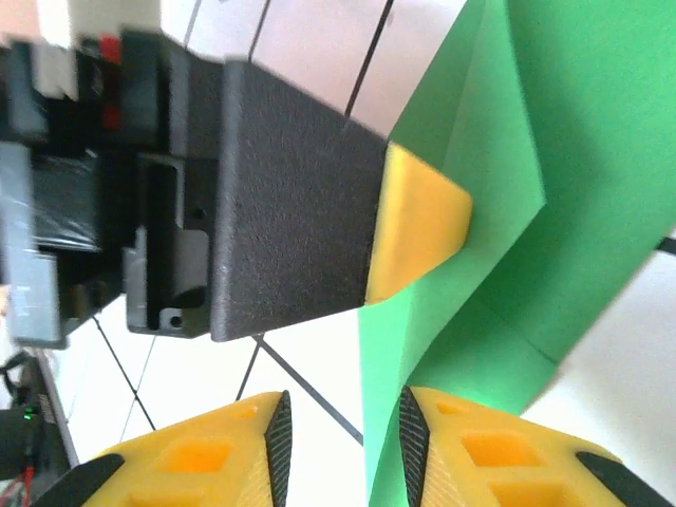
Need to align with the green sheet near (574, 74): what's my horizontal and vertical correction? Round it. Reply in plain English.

The sideways and vertical offset from the gripper's axis to the green sheet near (574, 74) is 3 inches right and 3 inches up.

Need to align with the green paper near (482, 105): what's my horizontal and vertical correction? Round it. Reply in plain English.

The sideways and vertical offset from the gripper's axis to the green paper near (482, 105) is 2 inches right and 2 inches up.

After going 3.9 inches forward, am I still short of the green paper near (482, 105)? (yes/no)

No.

